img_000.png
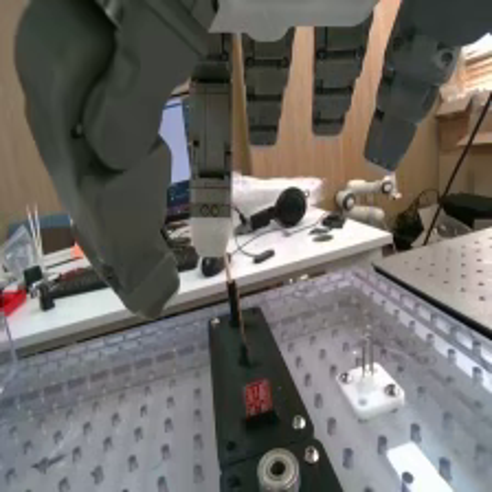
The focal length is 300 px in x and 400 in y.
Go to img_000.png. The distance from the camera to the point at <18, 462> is 9.5 in.
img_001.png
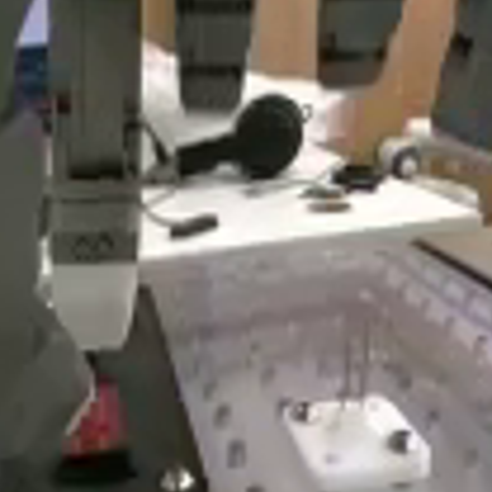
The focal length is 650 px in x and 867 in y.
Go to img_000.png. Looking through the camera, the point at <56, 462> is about 9.2 in away.
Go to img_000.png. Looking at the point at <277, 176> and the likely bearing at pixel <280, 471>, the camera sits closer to the likely bearing at pixel <280, 471>.
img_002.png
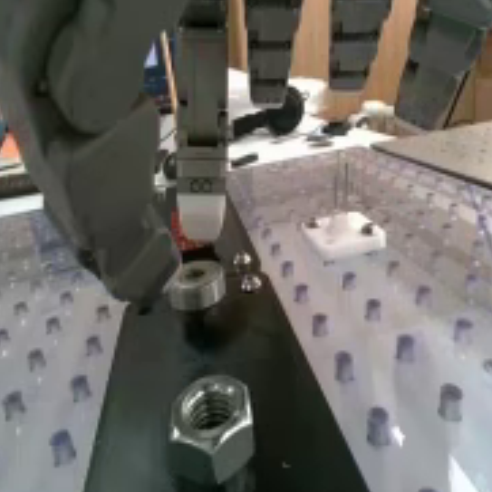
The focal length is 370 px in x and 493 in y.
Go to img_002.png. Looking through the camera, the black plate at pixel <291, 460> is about 3.8 in away.
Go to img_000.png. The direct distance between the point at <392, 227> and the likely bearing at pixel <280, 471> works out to 121.2 in.
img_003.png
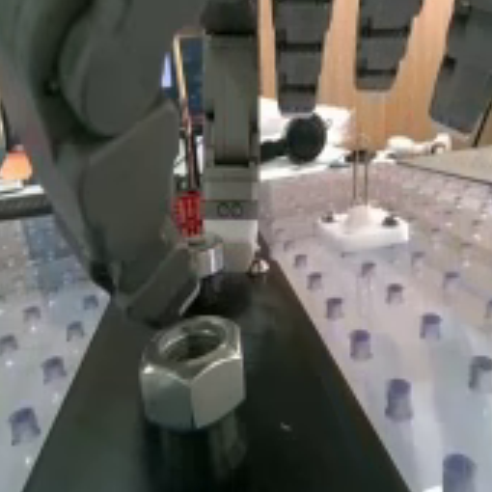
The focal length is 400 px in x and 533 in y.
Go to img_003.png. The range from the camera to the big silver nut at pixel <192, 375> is 2.7 in.
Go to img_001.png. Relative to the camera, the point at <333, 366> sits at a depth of 11.1 in.
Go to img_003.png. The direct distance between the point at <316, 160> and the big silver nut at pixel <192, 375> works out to 38.6 in.
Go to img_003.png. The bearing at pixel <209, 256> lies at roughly 5.3 in from the camera.
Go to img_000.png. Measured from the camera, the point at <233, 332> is 13.4 in away.
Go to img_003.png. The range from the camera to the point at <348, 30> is 96.5 in.
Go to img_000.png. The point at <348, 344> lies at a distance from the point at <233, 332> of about 4.8 in.
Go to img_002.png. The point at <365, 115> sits 96.9 in from the camera.
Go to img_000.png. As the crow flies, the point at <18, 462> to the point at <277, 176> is 93.4 in.
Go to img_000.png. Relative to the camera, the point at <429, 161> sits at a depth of 114.6 in.
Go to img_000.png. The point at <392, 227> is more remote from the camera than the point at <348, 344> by 103.2 in.
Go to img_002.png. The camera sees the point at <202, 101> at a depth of 5.3 in.
